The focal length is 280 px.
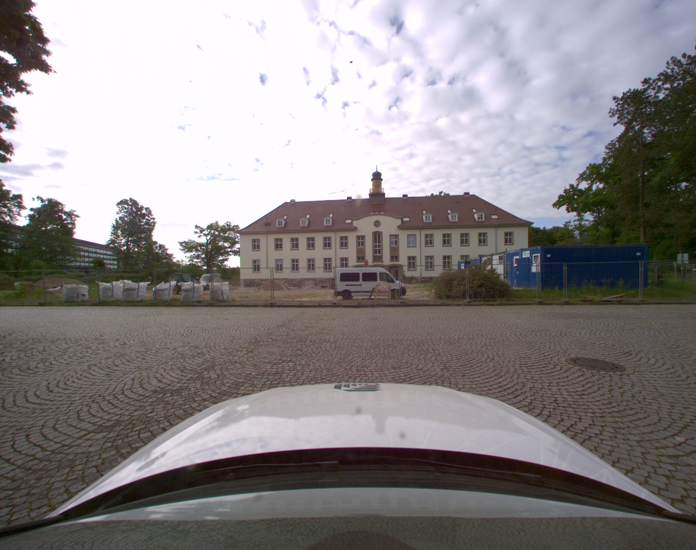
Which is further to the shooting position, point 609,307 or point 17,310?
point 17,310

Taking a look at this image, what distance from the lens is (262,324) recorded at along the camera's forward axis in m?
9.04

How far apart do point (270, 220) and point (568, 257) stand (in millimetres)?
47441

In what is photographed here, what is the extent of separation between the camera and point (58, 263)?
224ft

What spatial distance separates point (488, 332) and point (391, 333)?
96.3 inches

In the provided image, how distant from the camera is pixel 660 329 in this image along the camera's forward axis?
7246mm

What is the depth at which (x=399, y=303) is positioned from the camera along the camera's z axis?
580 inches

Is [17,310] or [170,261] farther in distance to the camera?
[170,261]

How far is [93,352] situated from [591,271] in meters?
22.9

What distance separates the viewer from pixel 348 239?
49.6 meters

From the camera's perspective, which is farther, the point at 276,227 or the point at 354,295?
the point at 276,227

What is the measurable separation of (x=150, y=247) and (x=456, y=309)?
7781cm

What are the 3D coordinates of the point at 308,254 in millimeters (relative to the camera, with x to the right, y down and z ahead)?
(-7050, -3669, 50454)

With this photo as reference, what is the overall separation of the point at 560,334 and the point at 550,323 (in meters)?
1.67

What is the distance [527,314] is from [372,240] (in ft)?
131

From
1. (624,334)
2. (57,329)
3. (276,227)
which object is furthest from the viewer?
(276,227)

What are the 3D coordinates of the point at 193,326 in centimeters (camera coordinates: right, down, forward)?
(-497, 163, 916)

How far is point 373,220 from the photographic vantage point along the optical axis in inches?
1934

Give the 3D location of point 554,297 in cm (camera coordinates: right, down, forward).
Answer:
(1159, 123, 1559)

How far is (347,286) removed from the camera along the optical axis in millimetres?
20922

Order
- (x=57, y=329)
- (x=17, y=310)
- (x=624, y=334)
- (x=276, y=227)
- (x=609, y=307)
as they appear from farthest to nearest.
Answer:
(x=276, y=227)
(x=17, y=310)
(x=609, y=307)
(x=57, y=329)
(x=624, y=334)

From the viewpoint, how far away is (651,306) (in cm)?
1225

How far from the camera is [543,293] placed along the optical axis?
16.0 metres
